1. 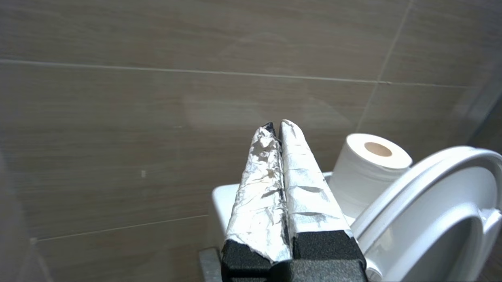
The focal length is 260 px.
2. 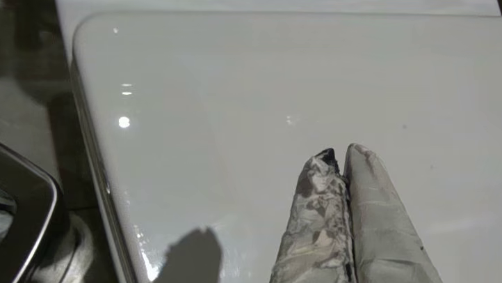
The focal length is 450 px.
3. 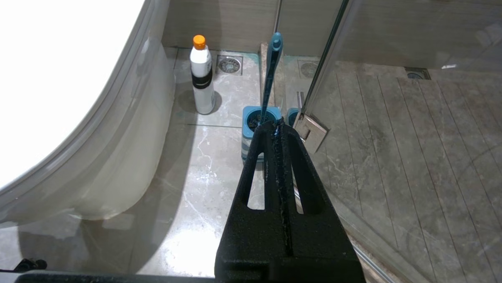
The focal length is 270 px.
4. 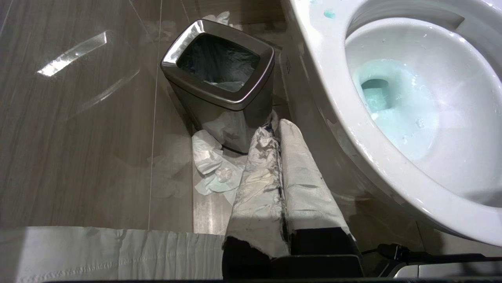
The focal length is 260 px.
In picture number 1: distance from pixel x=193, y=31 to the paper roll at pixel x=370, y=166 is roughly 29 centimetres
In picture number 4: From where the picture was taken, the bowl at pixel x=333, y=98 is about 37 centimetres away.
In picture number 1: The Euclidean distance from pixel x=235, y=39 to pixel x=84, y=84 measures 20 centimetres.
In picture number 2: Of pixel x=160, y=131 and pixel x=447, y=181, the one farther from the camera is pixel x=447, y=181.
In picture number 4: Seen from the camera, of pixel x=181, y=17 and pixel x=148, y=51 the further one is pixel x=181, y=17.
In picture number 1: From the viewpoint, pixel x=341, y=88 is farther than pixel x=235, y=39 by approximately 12 centimetres.
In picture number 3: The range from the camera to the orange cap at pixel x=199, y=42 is 70 centimetres.
